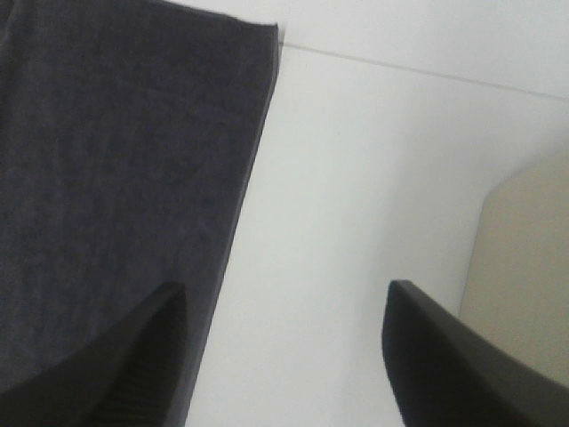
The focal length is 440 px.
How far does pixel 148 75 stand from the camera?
0.460 meters

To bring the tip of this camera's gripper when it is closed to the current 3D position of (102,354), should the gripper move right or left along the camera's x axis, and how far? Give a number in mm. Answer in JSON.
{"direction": "left", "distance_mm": 33}

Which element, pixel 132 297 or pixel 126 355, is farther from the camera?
pixel 132 297

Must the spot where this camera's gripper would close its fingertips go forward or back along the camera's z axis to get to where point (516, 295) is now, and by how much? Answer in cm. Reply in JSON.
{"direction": "forward", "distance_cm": 22.0}

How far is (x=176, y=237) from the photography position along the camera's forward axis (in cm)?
43.1

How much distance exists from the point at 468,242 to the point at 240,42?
1.017ft

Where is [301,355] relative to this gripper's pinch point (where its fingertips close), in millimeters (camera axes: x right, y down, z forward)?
(16, 116, 298)

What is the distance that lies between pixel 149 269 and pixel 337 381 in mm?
205

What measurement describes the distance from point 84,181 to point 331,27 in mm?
300

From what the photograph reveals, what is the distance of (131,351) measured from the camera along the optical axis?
0.082 metres

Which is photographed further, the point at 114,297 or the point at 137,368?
the point at 114,297

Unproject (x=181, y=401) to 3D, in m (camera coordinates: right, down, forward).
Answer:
(-0.093, 0.185, 0.407)

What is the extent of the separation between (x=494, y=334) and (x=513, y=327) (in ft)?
0.088

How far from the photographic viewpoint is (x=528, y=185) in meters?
0.385

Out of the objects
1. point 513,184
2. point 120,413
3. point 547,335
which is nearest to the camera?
point 120,413

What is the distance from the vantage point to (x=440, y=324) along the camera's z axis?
0.093 meters

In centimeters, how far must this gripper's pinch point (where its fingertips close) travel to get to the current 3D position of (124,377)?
5.1

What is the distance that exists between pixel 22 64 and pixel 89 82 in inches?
2.78

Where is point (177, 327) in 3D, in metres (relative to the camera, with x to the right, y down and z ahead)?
(-0.026, 0.032, 0.109)

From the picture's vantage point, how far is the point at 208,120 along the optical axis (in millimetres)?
454

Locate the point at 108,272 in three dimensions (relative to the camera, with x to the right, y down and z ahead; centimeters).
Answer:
(-16.6, 7.0, 42.4)

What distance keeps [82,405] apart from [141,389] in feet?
0.076

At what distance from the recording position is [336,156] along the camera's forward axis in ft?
1.486

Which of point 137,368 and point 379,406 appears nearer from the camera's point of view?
point 137,368

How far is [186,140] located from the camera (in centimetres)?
44.9

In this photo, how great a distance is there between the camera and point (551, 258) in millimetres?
316

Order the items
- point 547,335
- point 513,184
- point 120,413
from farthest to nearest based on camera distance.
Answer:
point 513,184 → point 547,335 → point 120,413
